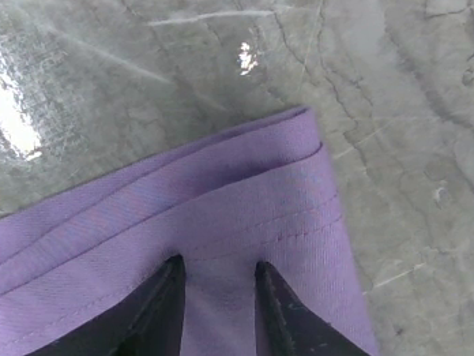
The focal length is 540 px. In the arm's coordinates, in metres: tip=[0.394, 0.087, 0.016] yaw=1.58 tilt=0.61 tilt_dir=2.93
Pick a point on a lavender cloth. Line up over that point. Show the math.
Lavender cloth: at (245, 195)
Spot straight below the gripper: (216, 269)
Gap right in the image ≈ 0.007 m
Gap up in the image ≈ 0.022 m
Image right, in the arm's axes = (cos(yaw), sin(yaw)) = (cos(1.58), sin(1.58)) = (-0.009, 1.000)
Image up, in the arm's axes = (-sin(yaw), cos(yaw)) = (-1.000, -0.009)
Move = gap right × image right + gap up × image up = 0.007 × (-0.009, 1.000) + 0.022 × (-1.000, -0.009) = (-0.022, 0.007) m
New position = tip + move = (0.394, 0.087) + (-0.022, 0.007) = (0.372, 0.094) m
Length of the move = √((-0.022)² + 0.007²) = 0.023 m
Lined up before the move (within 0.02 m)? 0.023 ≥ 0.02, so no
